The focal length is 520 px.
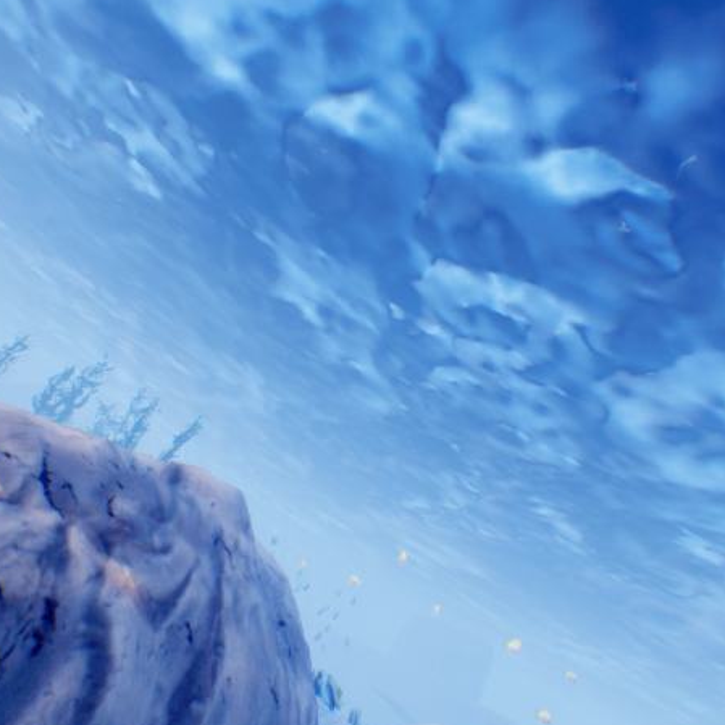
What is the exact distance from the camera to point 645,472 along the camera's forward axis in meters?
14.7

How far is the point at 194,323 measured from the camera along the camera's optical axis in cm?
2257

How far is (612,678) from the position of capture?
123ft

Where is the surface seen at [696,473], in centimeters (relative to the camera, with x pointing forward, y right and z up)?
(1365, 826, -283)

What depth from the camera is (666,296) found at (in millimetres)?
9900

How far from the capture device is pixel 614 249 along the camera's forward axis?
9.62m

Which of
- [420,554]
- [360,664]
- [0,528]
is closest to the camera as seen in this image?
[0,528]

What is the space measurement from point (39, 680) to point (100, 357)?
40.0 m

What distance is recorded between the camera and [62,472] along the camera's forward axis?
397 cm

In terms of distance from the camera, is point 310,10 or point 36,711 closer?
point 36,711

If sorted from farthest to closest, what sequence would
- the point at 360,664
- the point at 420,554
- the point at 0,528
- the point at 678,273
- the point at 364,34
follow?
the point at 360,664, the point at 420,554, the point at 678,273, the point at 364,34, the point at 0,528

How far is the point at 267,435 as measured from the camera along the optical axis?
3171cm

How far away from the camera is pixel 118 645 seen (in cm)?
322

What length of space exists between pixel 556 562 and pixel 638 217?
1942 centimetres

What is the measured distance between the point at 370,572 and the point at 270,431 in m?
33.0

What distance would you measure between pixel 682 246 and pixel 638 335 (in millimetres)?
2370

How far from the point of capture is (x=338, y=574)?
7541 cm

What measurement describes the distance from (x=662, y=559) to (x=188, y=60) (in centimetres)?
2047

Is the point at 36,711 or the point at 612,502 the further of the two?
the point at 612,502

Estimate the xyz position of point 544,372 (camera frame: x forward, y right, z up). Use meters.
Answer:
(13.31, 4.44, -0.28)

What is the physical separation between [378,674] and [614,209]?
1662 inches

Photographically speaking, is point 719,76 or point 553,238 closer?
point 719,76

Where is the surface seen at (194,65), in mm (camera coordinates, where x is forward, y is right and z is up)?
(10753, -3533, 6137)
